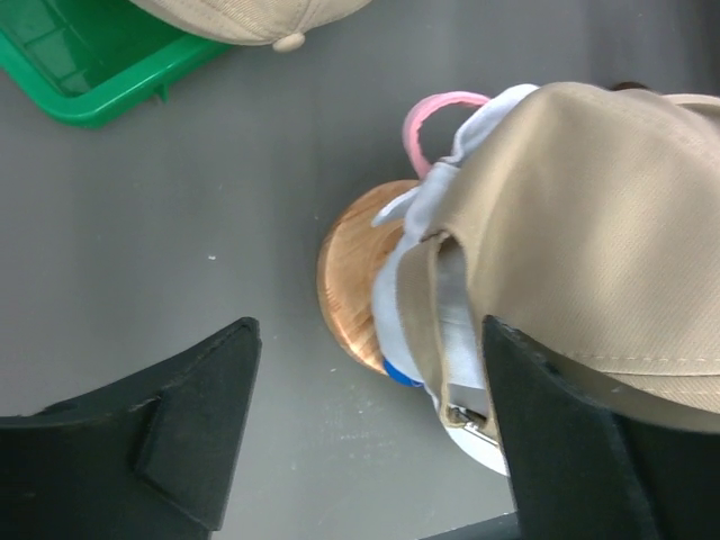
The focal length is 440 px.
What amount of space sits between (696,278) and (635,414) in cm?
8.1

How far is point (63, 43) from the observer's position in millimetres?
268

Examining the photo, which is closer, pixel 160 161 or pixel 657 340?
pixel 657 340

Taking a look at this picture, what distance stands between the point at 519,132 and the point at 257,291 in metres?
0.214

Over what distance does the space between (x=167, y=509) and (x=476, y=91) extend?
1.346 feet

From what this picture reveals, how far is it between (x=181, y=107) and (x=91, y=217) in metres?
0.094

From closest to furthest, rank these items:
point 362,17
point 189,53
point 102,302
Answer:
point 189,53 < point 102,302 < point 362,17

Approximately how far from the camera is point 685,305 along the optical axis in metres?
0.124

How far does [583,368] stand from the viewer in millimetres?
98

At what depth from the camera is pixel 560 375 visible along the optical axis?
0.306 feet

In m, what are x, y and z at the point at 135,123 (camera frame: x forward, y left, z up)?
(0.286, 0.151, 0.097)

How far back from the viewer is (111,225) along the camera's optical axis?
0.909ft

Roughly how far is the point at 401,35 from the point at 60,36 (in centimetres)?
25.0

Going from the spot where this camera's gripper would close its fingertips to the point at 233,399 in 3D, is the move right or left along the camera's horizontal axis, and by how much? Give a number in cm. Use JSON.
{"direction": "left", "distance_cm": 3.8}

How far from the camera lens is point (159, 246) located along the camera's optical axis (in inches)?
11.33

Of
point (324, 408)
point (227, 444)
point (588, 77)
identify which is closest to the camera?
point (227, 444)

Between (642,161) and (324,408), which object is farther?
(324,408)

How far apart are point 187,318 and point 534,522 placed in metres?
0.250

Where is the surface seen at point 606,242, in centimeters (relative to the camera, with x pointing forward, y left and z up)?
(13.5, -7.5, 0.9)

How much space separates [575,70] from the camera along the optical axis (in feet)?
1.514

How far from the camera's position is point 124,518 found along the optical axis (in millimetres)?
72

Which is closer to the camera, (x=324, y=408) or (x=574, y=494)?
(x=574, y=494)

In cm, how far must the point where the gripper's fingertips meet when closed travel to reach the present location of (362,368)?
20.2

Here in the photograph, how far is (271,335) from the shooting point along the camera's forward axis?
315mm

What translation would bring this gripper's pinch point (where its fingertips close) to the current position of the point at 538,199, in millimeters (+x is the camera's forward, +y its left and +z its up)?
(1, -58, 43)

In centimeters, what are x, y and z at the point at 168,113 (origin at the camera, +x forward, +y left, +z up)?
(29.4, 13.3, 10.6)

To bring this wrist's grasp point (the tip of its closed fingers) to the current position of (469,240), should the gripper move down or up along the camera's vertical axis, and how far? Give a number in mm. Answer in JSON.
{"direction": "up", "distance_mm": 30}
